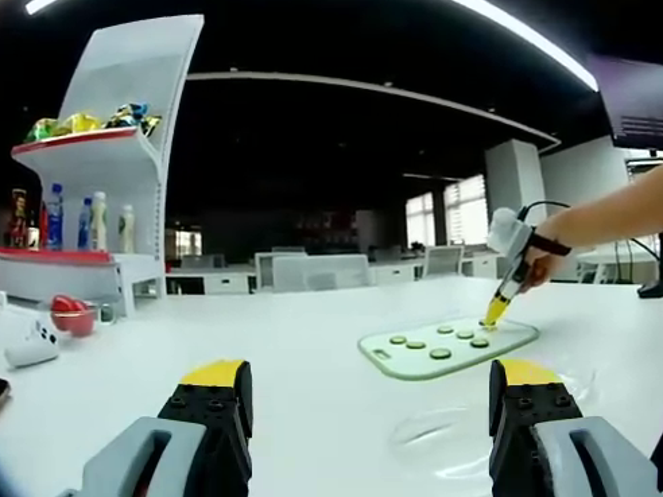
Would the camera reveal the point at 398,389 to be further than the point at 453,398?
Yes

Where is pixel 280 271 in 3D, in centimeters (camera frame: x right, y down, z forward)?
(-22.1, 10.1, 123.2)

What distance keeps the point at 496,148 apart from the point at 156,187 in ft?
16.29

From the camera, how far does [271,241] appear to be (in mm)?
4257

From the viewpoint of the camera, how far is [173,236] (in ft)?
12.64

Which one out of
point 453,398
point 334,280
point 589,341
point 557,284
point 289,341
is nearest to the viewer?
point 453,398

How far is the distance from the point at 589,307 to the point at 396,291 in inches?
27.83

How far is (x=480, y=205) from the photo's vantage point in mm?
4822

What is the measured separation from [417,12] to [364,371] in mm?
2693

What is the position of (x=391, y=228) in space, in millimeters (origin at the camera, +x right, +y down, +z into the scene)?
(1038, -347, 4860)

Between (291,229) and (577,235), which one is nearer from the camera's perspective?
(577,235)

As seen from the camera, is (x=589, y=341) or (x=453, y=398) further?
(x=589, y=341)

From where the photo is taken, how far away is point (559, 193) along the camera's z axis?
3.87 metres

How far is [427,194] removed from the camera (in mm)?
5167

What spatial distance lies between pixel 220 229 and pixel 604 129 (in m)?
6.55

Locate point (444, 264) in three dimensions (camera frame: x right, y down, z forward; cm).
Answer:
(112.6, 17.6, 271.3)

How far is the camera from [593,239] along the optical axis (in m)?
0.28

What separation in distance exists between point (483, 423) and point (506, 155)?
4.95m

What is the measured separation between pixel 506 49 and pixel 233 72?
2780 millimetres

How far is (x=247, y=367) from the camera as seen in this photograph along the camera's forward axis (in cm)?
10.9

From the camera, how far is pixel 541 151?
406.5 centimetres

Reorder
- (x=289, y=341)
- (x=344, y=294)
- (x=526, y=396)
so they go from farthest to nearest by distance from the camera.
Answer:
(x=344, y=294) → (x=289, y=341) → (x=526, y=396)

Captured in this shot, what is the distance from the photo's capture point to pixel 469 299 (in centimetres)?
75.2
